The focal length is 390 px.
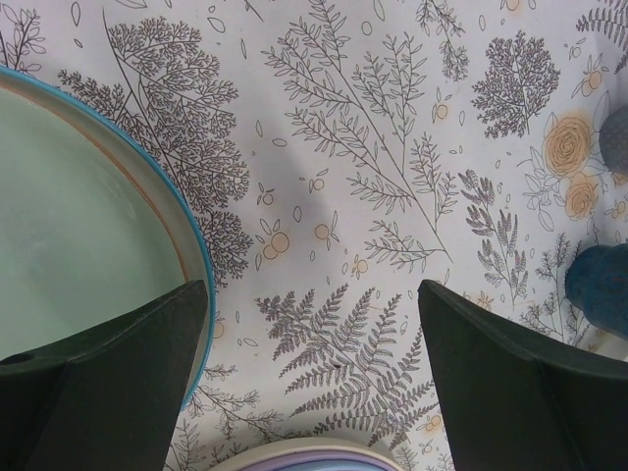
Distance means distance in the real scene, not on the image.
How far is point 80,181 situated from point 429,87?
7.04 inches

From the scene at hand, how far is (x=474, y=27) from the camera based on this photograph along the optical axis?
21.1 cm

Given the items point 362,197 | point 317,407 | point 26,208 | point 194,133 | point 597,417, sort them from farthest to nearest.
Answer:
1. point 317,407
2. point 362,197
3. point 194,133
4. point 26,208
5. point 597,417

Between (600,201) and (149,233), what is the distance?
0.969ft

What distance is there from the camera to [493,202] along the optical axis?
0.803ft

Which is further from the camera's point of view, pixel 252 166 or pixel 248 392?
pixel 248 392

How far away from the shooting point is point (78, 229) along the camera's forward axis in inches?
6.40

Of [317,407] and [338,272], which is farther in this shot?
[317,407]

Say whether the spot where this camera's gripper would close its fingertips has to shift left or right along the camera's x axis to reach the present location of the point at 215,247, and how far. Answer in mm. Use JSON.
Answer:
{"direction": "left", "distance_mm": 50}

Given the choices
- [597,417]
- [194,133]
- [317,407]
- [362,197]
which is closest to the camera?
[597,417]

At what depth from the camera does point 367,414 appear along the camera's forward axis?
25.8 cm

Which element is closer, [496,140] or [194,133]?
[194,133]

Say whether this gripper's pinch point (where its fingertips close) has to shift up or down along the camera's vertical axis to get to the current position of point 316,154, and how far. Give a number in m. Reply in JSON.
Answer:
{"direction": "up", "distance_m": 0.064}

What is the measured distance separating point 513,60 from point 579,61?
0.165 ft

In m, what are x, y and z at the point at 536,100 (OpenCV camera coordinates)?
(0.136, -0.086, 0.235)

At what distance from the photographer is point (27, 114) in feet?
0.457

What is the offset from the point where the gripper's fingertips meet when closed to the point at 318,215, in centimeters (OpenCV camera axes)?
(0.4, -3.2, 6.3)

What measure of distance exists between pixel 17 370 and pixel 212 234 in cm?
13.7

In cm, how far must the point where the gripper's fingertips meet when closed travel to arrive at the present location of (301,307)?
7.7

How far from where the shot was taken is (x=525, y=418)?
0.244 ft

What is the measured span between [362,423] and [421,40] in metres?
0.238

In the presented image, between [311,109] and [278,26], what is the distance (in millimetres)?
41

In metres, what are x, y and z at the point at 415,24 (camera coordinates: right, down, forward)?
(0.053, -0.113, 0.201)

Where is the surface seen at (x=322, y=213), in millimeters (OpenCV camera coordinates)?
(4, -14, 212)

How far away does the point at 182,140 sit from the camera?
0.182 metres

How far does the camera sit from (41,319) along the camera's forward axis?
0.557 ft

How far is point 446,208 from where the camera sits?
0.235m
